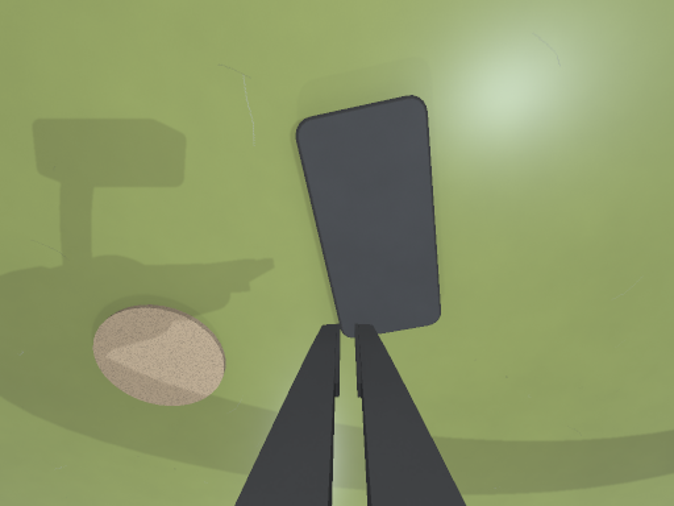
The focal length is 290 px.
Out of the coaster at pixel [159, 355] and the spot at pixel [624, 121], which one is the farther away?
the coaster at pixel [159, 355]

Could you estimate how far the phone at pixel [375, 211] is from the camera?
Close to 0.179 m.

What's the distance from my viewpoint to the spot at pixel [498, 189]?
Somewhere near 0.183 m.

